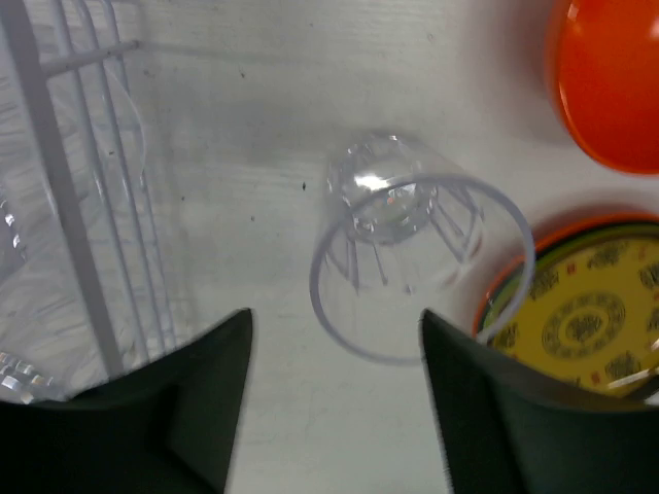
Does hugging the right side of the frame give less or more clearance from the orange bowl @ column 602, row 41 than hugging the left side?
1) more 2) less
2) less
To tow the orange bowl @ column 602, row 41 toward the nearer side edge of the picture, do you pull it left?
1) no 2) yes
1) no
